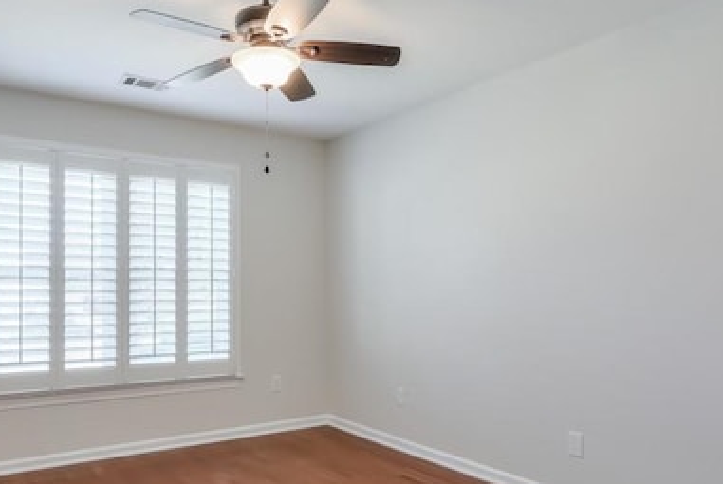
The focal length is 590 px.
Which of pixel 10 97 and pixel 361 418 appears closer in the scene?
pixel 10 97

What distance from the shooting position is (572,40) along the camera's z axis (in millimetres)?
3384

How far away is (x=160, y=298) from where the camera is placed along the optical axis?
14.0ft

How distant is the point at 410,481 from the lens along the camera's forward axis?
369cm

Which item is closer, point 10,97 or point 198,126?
point 10,97

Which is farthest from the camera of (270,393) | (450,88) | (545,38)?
(270,393)

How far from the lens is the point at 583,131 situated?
11.2 feet

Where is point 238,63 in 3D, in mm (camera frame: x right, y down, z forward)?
(-516, -727, 2477)

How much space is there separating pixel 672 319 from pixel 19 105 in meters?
4.08

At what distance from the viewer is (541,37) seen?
3322 mm

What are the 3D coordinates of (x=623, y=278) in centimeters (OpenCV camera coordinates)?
(133, 20, 316)

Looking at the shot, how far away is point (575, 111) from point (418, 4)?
1.14 meters

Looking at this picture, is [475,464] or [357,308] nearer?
[475,464]

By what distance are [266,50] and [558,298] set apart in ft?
6.95

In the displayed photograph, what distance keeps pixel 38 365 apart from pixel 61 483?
79 centimetres

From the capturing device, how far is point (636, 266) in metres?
3.11

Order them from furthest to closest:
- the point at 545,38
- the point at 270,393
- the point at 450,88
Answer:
the point at 270,393
the point at 450,88
the point at 545,38

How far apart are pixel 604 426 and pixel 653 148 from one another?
1.44 m

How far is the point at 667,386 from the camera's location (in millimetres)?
2940

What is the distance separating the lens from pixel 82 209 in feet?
13.0

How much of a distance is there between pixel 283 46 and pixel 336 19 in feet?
2.11

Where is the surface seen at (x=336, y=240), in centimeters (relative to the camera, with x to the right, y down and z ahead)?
(-23, -1, 520)

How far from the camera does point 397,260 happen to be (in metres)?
4.55
